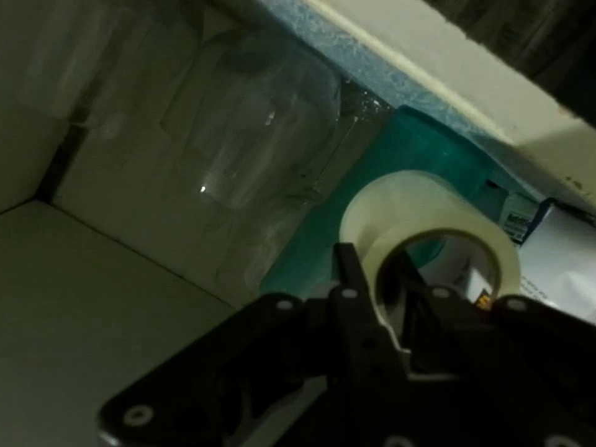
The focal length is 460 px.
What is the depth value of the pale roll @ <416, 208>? Looks like 6.2 in.
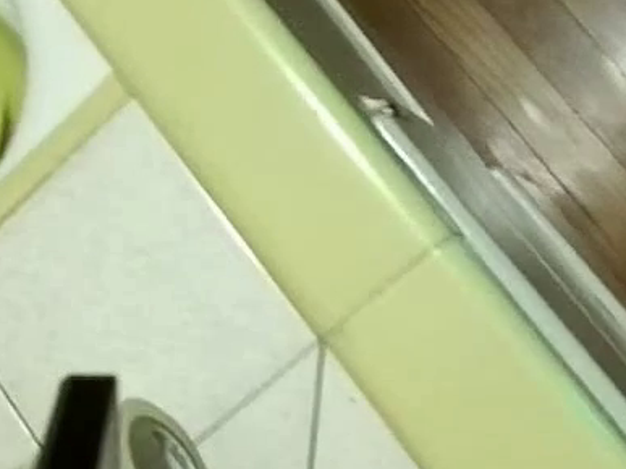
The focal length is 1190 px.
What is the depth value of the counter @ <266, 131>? Looks like 15.5 in.
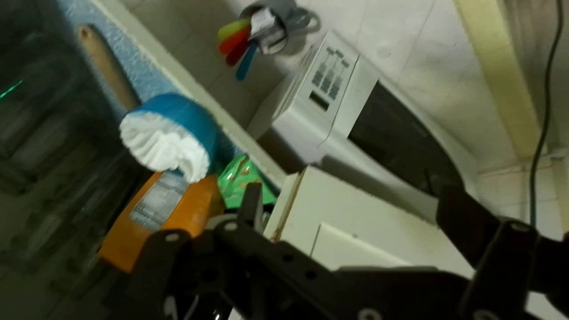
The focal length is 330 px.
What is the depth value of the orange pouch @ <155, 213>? Looks like 15.9 in.
